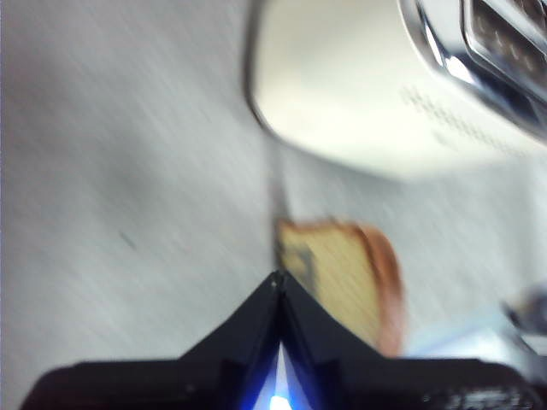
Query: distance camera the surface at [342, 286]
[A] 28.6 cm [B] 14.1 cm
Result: A
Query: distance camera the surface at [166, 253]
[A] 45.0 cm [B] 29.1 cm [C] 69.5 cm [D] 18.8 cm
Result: B
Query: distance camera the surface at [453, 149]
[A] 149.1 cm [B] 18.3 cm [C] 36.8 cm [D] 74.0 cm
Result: C
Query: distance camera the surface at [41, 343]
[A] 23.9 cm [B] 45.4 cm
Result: A
